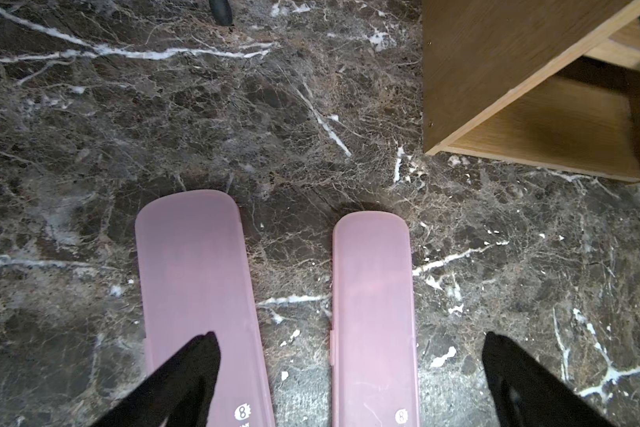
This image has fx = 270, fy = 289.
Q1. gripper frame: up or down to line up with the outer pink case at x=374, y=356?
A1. Down.

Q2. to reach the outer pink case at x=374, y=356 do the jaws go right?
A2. Yep

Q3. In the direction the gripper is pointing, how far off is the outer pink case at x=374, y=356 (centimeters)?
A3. 8.2 centimeters forward.

